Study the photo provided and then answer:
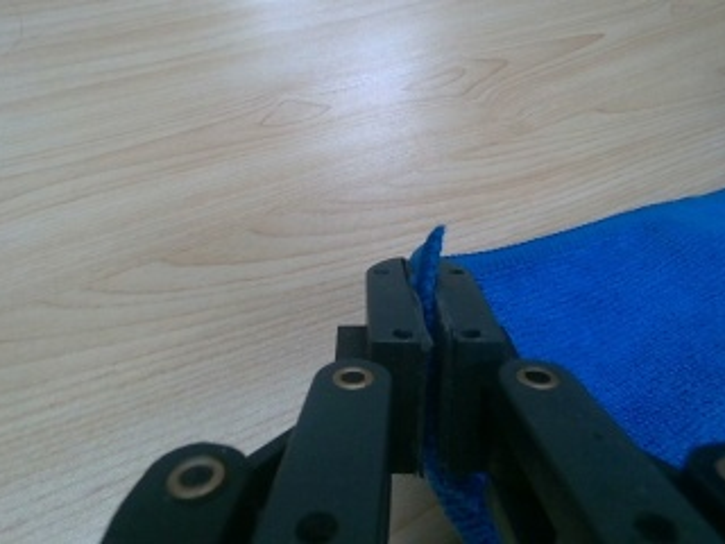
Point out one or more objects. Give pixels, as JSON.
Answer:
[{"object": "blue hem", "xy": [429, 257]}]

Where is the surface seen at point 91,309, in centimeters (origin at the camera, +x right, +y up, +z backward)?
(-8.0, -1.1, -14.6)

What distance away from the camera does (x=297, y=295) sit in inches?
6.11

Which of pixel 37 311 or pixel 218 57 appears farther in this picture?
pixel 218 57

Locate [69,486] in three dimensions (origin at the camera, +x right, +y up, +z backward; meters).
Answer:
(-0.071, -0.052, -0.118)

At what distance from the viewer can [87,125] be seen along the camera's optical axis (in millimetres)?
191

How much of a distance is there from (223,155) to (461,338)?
14.1 cm

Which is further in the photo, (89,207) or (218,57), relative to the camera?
(218,57)

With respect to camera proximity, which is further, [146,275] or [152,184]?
[152,184]

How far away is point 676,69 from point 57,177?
0.970 ft

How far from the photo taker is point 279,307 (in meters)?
0.152

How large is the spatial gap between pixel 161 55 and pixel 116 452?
177mm

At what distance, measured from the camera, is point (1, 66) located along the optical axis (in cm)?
20.7

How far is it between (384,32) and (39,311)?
0.662ft

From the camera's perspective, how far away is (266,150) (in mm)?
192

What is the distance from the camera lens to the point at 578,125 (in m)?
0.220

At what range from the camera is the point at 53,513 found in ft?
0.375

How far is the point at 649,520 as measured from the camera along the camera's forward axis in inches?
1.84
